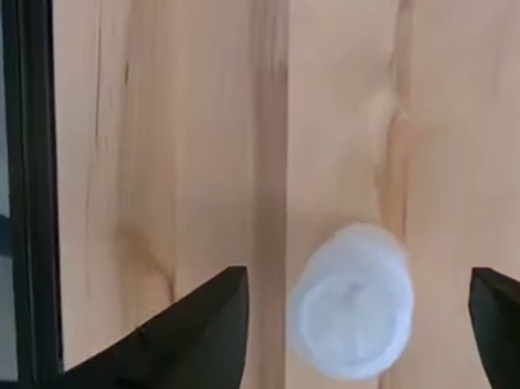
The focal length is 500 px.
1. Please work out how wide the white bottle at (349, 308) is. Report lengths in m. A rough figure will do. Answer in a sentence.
The white bottle at (349, 308) has a width of 0.03 m.
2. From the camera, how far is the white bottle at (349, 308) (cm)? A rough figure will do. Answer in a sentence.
Along the camera's viewing axis, the white bottle at (349, 308) is 13 cm out.
